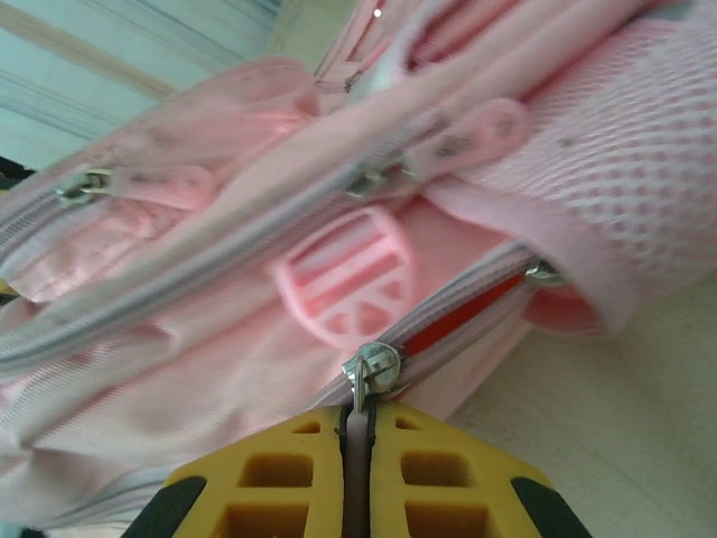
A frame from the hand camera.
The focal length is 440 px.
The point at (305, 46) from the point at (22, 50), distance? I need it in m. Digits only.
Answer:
0.410
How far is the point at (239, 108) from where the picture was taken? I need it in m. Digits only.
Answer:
0.145
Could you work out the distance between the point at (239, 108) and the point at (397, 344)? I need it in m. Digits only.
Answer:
0.098
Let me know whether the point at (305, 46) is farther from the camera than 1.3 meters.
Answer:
nope
